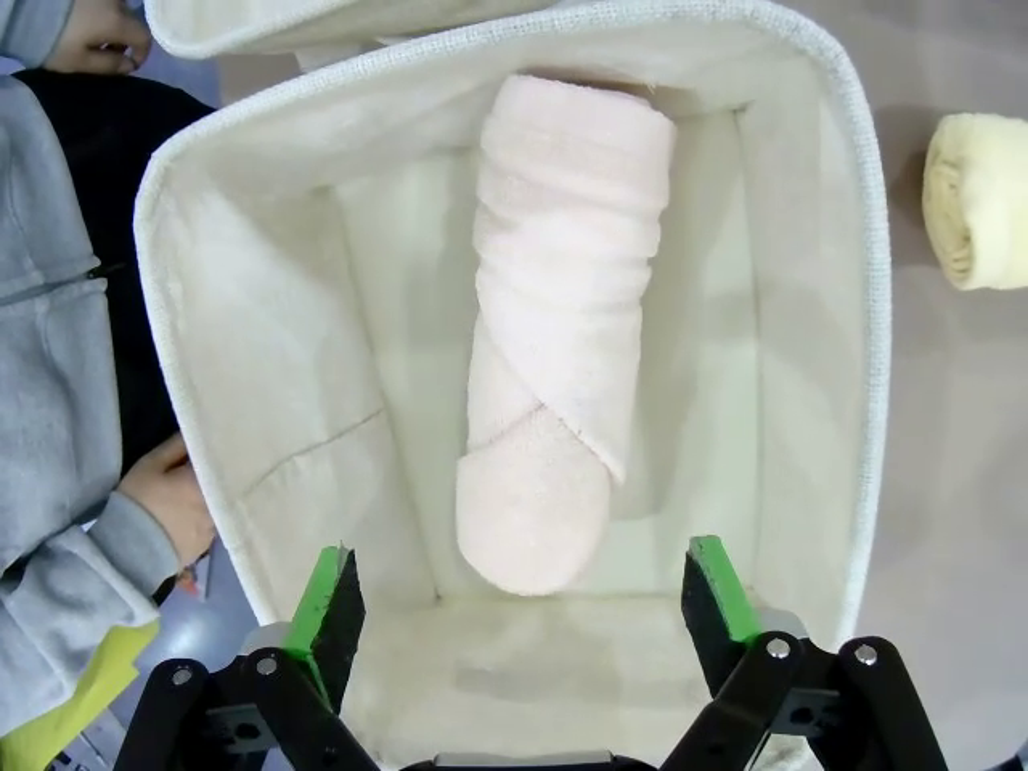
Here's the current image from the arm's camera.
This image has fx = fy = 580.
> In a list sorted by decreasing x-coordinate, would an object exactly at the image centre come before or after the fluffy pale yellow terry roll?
After
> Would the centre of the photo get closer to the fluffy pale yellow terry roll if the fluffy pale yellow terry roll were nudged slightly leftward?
Yes
